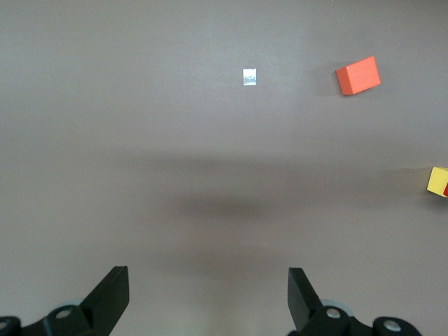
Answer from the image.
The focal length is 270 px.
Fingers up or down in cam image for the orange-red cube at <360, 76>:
up
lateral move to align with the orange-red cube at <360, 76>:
right: 241 millimeters
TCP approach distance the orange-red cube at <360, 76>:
319 millimeters
